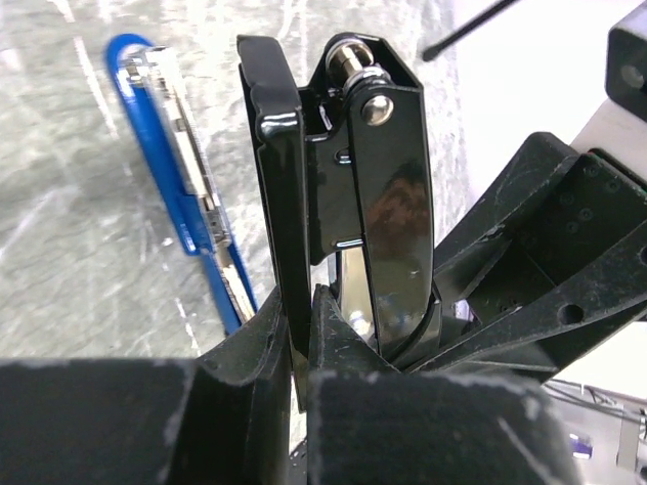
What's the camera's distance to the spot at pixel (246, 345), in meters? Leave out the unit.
0.088
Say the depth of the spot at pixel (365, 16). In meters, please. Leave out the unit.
0.463
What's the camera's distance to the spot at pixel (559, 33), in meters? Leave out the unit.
0.607
